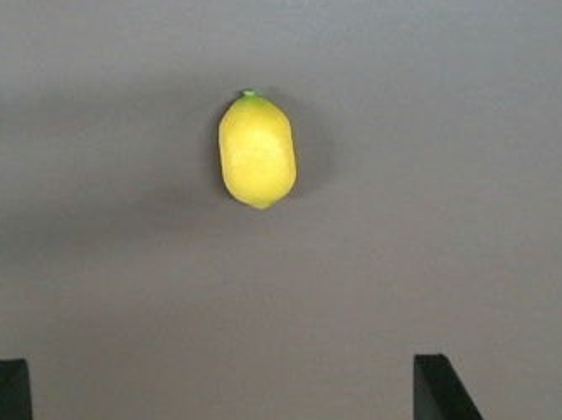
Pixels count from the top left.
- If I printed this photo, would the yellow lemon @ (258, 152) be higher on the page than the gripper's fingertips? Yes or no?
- yes
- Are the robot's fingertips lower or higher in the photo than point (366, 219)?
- lower
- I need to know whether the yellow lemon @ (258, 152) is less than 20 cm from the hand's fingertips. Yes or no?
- no
